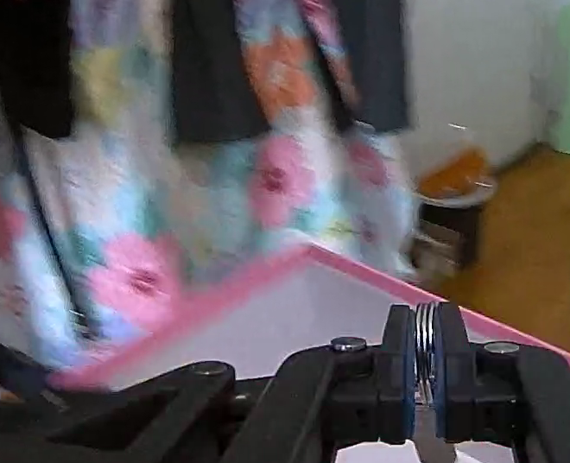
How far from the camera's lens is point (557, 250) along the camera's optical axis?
5.807 ft

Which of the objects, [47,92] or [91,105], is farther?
[91,105]

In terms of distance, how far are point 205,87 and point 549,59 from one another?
68.66 inches

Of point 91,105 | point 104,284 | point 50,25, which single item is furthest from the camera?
point 104,284

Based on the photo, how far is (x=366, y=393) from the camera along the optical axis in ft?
0.31

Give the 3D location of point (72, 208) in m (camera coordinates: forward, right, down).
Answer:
(0.890, -0.306, -0.027)

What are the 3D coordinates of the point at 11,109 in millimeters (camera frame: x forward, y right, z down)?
(724, -336, -137)

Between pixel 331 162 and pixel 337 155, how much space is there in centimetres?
2.1

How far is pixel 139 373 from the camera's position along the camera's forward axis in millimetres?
338

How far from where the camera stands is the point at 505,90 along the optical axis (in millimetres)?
2129

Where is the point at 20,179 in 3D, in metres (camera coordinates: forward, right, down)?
(0.850, -0.374, -0.064)

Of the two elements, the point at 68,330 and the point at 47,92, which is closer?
the point at 47,92

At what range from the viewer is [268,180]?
1.15 m

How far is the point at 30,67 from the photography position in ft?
2.26

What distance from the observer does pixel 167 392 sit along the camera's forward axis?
3.63 inches

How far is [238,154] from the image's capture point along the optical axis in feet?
3.57

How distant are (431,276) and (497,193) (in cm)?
65.1

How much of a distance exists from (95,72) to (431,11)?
124.5cm

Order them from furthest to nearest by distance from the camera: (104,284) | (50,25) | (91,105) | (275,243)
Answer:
1. (275,243)
2. (104,284)
3. (91,105)
4. (50,25)

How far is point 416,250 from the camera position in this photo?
1577 mm

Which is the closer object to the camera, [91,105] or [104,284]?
[91,105]

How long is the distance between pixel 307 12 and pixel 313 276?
729 millimetres

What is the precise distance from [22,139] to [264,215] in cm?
47.6
